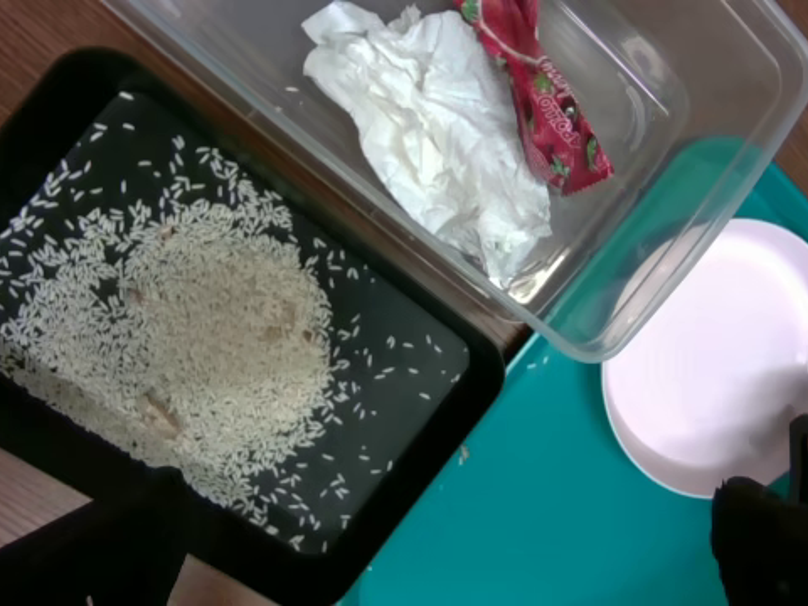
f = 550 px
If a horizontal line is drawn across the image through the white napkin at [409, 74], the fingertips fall below it.
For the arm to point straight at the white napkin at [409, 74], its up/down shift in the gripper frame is 5.4 centimeters up.
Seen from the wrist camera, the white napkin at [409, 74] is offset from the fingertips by 2.4 centimeters left.
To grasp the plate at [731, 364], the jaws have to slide right.
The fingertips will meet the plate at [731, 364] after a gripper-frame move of 19.2 centimeters right, 13.1 centimeters down and 25.1 centimeters forward.
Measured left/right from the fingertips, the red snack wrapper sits 6.1 centimeters right.
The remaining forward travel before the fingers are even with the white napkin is 23.9 centimeters.
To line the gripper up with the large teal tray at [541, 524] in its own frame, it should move 5.8 centimeters right and 22.2 centimeters down.
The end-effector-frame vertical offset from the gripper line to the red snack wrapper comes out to 1.1 centimeters up.
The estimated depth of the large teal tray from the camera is 36.6 centimeters.
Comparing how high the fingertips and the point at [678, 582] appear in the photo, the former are higher.
